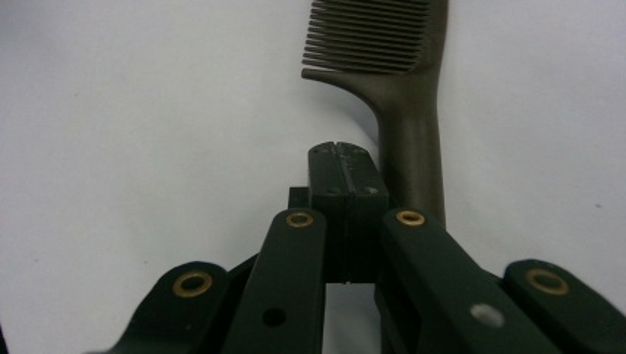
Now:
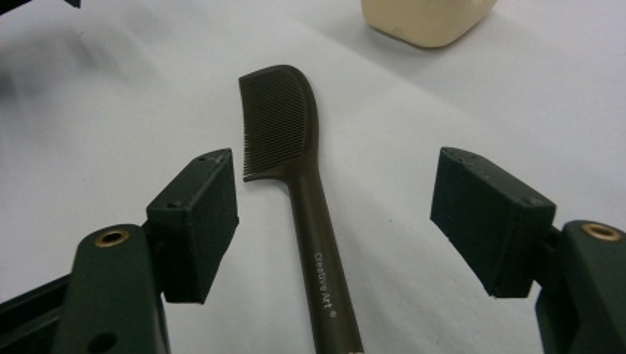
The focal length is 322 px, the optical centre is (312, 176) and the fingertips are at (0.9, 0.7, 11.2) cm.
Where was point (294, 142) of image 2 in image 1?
[402, 46]
